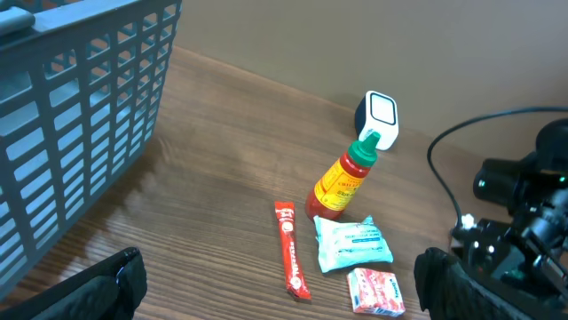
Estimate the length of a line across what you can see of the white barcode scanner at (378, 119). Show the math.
Physical span ≈ 11.0 cm
Edge pixels: (357, 110), (398, 129)
Span in pixels = sqrt((398 - 357)^2 + (129 - 110)^2) = 45 px
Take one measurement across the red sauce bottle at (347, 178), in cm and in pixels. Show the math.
Physical span ≈ 5.0 cm
Edge pixels: (332, 166), (358, 187)
Span in pixels = sqrt((358 - 332)^2 + (187 - 166)^2) = 33 px
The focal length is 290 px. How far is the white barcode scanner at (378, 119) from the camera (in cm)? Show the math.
Depth = focal length * physical span / span in pixels = 290 * 11.0 / 45 = 70.9 cm
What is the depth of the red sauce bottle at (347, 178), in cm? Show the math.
Depth = focal length * physical span / span in pixels = 290 * 5.0 / 33 = 43.9 cm
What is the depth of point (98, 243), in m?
0.34
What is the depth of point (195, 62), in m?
0.69
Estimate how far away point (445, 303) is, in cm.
8.4
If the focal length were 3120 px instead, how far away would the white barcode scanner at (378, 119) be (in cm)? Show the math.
Depth = focal length * physical span / span in pixels = 3120 * 11.0 / 45 = 762.7 cm
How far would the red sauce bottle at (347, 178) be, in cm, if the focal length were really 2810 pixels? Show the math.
Depth = focal length * physical span / span in pixels = 2810 * 5.0 / 33 = 425.8 cm
